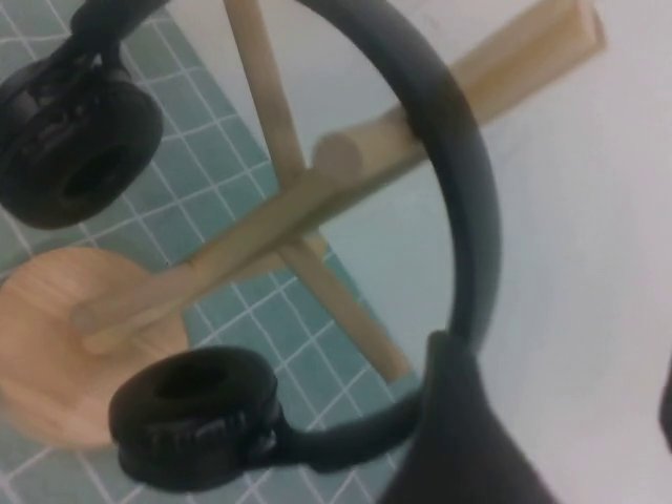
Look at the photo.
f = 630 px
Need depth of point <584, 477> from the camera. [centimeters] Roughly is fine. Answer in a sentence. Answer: The camera is separated from point <584, 477> by 56 cm.
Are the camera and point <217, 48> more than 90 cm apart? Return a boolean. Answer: False
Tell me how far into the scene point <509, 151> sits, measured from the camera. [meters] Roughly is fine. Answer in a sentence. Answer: Point <509, 151> has a depth from the camera of 0.47 m.
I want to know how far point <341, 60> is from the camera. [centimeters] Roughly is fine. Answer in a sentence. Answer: Point <341, 60> sits 51 cm from the camera.
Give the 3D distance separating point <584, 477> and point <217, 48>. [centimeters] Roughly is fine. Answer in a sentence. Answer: Taking depth into account, point <584, 477> and point <217, 48> are 50 cm apart.
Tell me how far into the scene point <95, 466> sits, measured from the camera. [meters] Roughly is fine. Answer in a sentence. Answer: From the lens, point <95, 466> is about 0.37 m away.
